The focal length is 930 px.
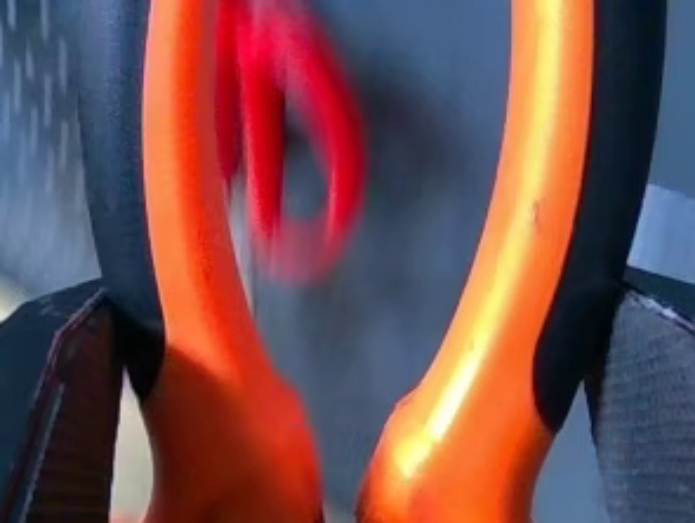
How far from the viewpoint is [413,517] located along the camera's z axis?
0.294 ft

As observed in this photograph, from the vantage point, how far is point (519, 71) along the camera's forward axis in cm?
8.7

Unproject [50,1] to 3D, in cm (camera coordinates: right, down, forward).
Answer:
(-11.9, -10.4, 35.9)

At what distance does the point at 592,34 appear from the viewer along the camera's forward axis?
3.29 inches

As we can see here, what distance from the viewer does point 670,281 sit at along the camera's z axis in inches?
3.54

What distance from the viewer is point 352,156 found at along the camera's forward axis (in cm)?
25.6

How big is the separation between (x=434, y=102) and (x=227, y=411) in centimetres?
17.9

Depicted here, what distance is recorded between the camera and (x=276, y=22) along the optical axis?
9.34 inches

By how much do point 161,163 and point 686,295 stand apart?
4.9 cm

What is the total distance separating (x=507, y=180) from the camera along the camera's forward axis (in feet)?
0.285

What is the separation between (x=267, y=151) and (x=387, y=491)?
0.173 m

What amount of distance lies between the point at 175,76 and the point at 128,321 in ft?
0.078

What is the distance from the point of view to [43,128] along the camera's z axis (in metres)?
0.418

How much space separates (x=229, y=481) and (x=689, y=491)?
4.1 cm

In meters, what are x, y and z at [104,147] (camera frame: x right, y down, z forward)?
(-0.023, -0.011, 0.085)

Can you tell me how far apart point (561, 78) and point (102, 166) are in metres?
0.043

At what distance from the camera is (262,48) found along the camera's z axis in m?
0.235

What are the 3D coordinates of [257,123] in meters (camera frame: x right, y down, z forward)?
(-0.024, -0.037, 0.247)
